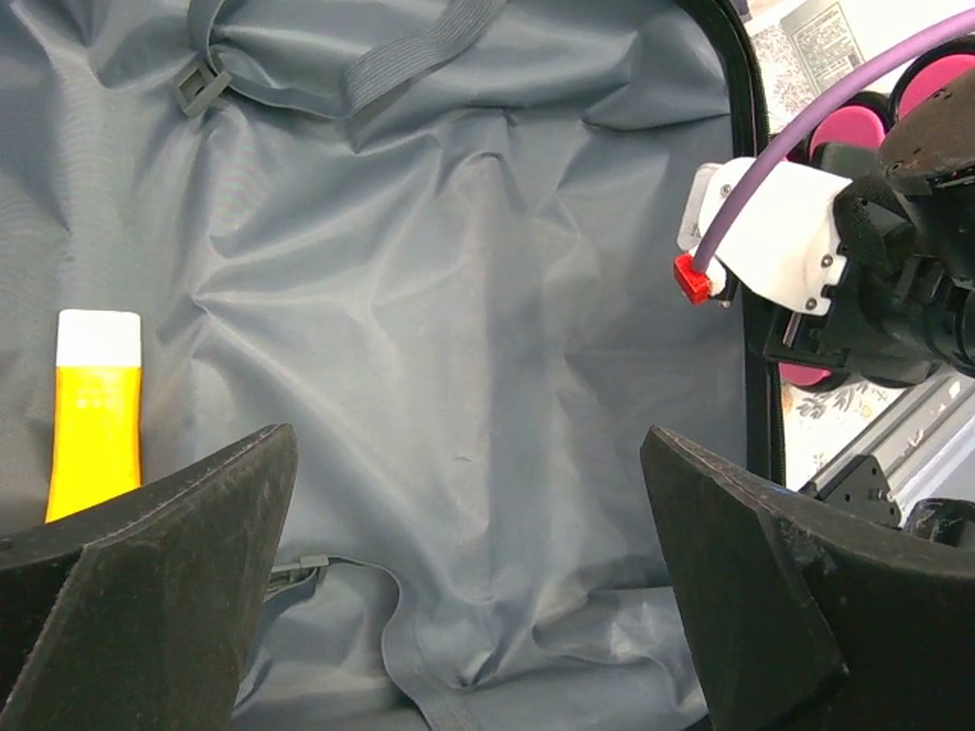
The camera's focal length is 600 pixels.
Sideways adjustment for the orange tube near [95, 411]? Use mm. Digits only. Positive means right. -> -179
How far forward is the orange tube near [95, 411], measured from the fingertips along where the gripper points? Use mm. Digits only. -> 82
